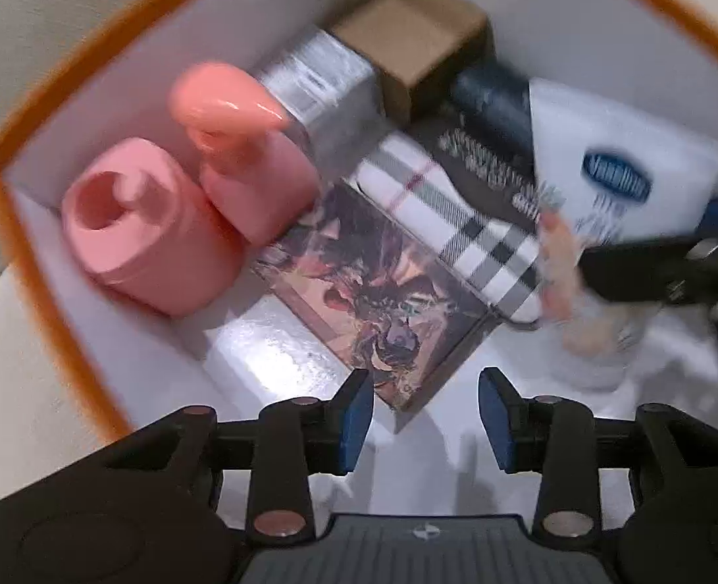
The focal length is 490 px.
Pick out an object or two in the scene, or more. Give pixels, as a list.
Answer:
- blue oval logo (616,185)

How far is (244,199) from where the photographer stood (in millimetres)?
208

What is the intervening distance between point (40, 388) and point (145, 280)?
136mm

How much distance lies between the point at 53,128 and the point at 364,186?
0.497 ft

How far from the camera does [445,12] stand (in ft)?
0.726

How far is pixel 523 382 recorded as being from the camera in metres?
0.206

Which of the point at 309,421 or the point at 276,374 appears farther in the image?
the point at 276,374

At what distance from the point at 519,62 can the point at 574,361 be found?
0.518 ft

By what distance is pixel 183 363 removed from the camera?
21.5cm

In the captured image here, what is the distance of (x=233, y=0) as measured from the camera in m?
0.179

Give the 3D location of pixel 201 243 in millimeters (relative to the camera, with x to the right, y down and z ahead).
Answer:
(-69, -20, 206)

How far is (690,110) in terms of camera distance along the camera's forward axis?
167mm

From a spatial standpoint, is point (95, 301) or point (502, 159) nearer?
point (95, 301)

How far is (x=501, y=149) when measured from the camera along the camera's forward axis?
0.229m

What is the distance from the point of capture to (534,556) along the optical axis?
0.054 m

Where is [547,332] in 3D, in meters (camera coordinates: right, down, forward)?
(0.084, 0.019, 0.209)

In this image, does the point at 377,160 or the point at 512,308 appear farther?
the point at 377,160

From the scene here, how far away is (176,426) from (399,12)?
8.82 inches
